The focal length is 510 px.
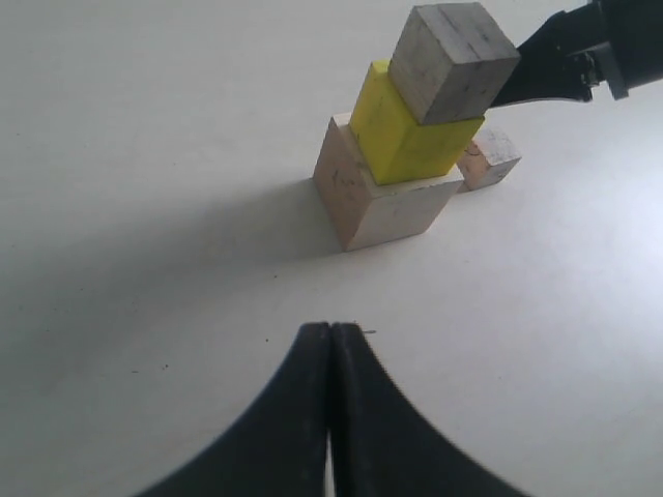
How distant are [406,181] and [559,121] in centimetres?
29.6

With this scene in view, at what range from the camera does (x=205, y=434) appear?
1.070ft

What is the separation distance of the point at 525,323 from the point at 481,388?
0.243ft

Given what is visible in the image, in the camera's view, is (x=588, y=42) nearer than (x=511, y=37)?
Yes

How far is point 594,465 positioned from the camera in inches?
14.62

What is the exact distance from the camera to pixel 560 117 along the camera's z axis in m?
0.573

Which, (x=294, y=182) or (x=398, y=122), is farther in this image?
(x=294, y=182)

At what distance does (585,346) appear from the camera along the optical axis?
0.423m

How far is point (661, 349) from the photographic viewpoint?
0.438 meters

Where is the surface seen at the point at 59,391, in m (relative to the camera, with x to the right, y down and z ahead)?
(-0.168, 0.104, 0.321)

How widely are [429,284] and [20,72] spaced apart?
1.290 feet

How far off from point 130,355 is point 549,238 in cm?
37.0

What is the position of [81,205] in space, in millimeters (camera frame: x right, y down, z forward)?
(-188, -15, 390)

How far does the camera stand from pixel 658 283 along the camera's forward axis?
1.564 ft

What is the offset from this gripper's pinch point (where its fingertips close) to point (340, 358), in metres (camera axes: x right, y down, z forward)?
(0.000, -0.006, -0.022)

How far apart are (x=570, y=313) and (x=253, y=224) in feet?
0.913

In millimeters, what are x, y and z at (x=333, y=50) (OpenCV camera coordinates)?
(4, -189, 550)

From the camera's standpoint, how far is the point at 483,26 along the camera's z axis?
298mm

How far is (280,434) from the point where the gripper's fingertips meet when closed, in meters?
0.048

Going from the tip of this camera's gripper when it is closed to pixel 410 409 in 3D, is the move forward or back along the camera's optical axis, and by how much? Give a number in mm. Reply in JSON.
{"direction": "back", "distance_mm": 37}

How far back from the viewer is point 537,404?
387 millimetres

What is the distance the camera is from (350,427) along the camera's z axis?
7.6 cm

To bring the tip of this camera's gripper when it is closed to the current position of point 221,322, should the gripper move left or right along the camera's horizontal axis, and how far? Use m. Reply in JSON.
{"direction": "left", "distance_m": 0.079}

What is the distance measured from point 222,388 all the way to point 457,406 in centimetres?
16.8

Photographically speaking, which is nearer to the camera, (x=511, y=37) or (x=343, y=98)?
(x=343, y=98)

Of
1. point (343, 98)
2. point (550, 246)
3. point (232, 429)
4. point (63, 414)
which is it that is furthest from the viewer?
point (343, 98)

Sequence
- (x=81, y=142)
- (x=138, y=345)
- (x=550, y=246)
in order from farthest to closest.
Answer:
1. (x=550, y=246)
2. (x=81, y=142)
3. (x=138, y=345)
